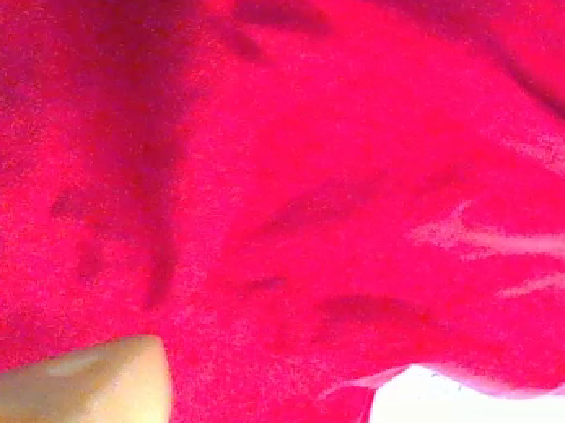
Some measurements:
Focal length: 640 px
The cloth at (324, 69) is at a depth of 6.8 inches.
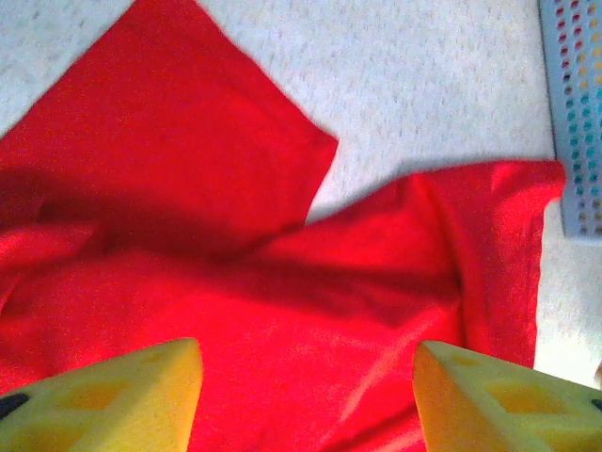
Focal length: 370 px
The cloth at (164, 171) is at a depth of 9.7 inches.
